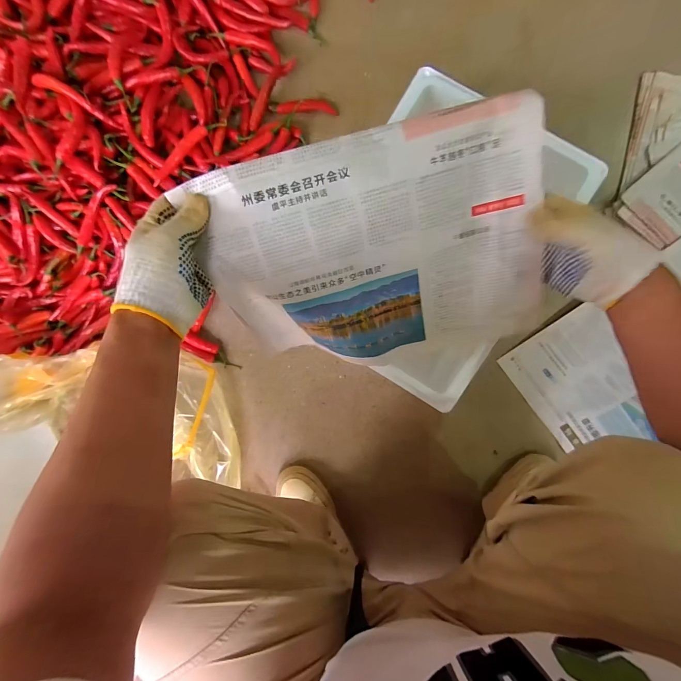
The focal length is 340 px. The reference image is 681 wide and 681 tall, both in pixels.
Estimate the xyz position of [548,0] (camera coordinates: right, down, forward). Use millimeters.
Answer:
(335, -548, 544)

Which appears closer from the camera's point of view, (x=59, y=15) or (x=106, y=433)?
(x=106, y=433)

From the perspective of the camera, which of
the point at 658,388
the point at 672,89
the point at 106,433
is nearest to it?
the point at 106,433

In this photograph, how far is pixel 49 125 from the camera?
60.9 centimetres

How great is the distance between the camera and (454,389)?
0.478 meters

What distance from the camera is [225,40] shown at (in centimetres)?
61.2

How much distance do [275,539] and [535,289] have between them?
409 mm

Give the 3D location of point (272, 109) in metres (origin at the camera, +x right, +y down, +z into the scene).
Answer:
(-0.125, -0.425, 0.620)

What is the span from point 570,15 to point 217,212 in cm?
66.1

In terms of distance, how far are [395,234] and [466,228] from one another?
86 millimetres

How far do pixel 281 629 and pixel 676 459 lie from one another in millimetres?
370

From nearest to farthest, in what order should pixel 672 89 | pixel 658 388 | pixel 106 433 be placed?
1. pixel 106 433
2. pixel 658 388
3. pixel 672 89

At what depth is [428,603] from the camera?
0.421 metres

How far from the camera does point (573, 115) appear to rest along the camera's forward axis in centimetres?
57.6

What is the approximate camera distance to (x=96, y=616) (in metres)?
0.205

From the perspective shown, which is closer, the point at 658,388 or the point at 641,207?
the point at 658,388

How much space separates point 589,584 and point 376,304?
0.307 m

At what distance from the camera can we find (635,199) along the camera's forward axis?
0.555 m

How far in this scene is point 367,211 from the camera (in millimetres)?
353

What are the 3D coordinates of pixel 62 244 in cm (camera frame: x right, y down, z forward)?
(-52.0, -17.9, 63.1)

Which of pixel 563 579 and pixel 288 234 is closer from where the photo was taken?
pixel 563 579

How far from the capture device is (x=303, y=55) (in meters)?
0.610

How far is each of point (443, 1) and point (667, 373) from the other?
0.688 meters
